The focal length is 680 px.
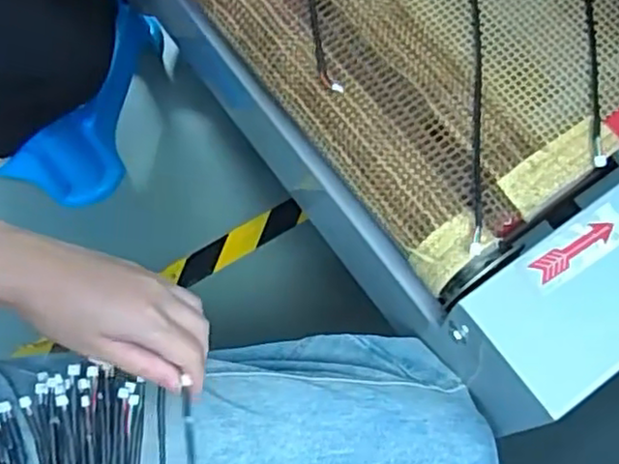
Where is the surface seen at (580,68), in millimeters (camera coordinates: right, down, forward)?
(184, -110, 460)

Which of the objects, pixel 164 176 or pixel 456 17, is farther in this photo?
pixel 164 176

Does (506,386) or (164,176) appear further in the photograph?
(164,176)

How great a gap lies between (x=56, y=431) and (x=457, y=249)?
0.268 meters

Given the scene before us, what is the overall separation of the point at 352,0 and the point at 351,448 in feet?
0.983

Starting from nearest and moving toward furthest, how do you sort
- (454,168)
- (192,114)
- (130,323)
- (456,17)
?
(130,323)
(454,168)
(456,17)
(192,114)

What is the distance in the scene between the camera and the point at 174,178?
1096 mm

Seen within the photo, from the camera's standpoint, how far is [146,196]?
110.1cm

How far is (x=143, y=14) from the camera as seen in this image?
1.057 metres

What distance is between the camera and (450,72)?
17.91 inches

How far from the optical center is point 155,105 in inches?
43.36

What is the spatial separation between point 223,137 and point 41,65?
456 millimetres

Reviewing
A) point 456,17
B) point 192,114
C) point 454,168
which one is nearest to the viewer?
point 454,168

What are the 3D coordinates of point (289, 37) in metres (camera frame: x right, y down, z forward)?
(-0.013, -0.131, 0.468)

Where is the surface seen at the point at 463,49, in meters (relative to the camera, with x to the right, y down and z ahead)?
(0.105, -0.123, 0.465)

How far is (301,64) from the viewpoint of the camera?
0.463 metres

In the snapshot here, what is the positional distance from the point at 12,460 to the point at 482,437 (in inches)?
11.66

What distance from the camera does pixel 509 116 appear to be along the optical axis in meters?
0.443

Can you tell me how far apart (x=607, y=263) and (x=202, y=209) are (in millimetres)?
766

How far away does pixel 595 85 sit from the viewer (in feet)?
1.492

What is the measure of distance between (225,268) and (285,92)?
1.937ft

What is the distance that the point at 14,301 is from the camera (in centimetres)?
36.5

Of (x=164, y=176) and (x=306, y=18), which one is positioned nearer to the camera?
(x=306, y=18)
